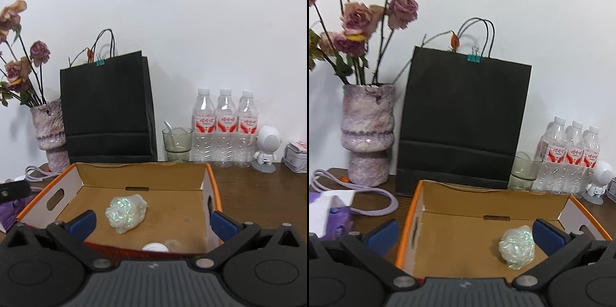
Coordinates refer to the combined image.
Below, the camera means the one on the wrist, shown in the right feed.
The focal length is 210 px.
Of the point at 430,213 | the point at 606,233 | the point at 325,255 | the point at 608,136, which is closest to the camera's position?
the point at 325,255

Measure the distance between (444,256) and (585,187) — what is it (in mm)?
504

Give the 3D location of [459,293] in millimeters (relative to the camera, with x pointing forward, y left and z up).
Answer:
(51, 1, -40)

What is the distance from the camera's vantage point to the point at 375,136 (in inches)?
17.05

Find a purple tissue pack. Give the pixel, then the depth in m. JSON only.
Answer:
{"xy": [310, 227], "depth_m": 0.193}

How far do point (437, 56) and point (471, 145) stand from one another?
0.673ft

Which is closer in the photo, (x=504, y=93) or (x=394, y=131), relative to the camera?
(x=504, y=93)

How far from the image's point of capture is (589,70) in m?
0.512

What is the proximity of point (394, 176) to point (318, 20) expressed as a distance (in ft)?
1.811

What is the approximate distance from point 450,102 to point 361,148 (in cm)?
21.7

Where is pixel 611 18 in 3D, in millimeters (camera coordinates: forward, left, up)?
(452, -487, 461)

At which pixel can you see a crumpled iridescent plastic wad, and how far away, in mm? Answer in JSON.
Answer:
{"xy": [517, 248], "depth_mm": 285}

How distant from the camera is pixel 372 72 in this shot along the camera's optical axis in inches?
19.50

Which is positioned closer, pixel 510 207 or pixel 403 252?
pixel 403 252

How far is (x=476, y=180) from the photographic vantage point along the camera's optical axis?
472 millimetres

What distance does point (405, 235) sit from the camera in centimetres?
23.7

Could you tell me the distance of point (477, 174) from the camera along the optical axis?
18.42 inches

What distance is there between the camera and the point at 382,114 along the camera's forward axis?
16.91 inches

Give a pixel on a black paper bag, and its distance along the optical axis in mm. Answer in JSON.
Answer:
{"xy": [465, 121], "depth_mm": 438}

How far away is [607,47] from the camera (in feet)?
1.596
